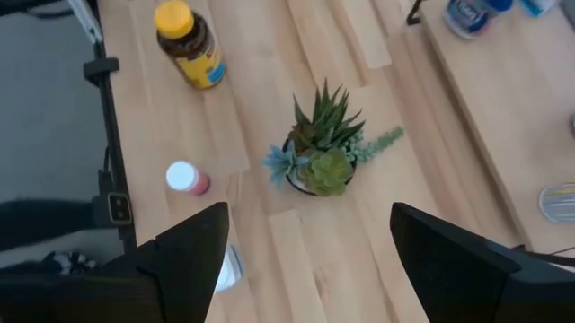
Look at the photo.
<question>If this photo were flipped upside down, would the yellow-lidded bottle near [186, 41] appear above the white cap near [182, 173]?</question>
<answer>No.</answer>
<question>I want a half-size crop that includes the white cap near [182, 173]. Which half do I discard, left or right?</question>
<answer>Right.</answer>
